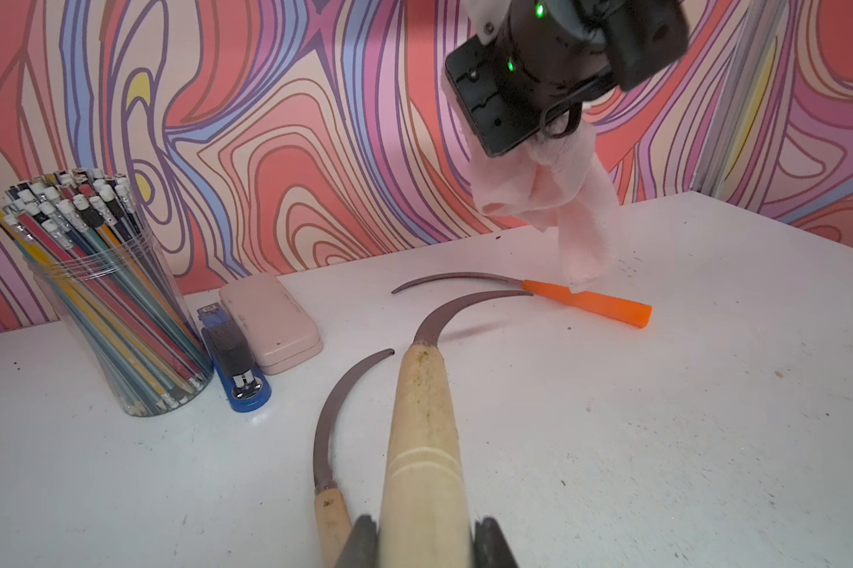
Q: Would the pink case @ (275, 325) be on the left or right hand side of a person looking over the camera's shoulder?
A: Left.
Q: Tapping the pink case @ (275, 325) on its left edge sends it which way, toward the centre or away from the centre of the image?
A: Toward the centre.
